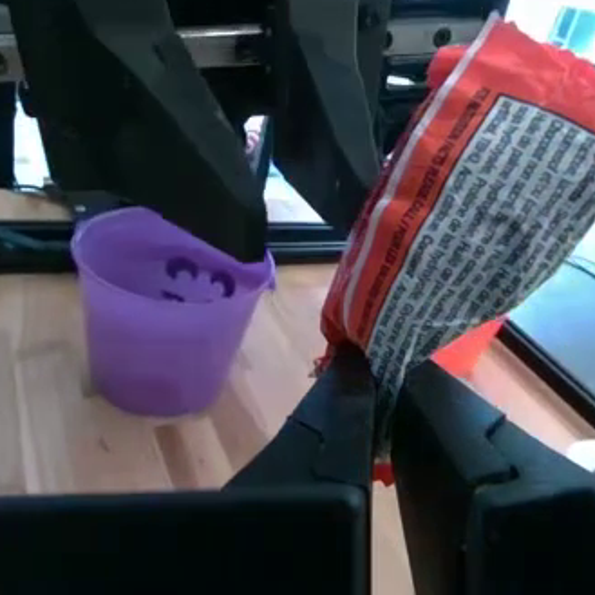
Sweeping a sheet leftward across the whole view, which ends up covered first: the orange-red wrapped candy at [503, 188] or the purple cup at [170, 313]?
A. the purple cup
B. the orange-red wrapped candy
B
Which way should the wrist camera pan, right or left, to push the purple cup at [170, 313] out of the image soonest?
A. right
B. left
A
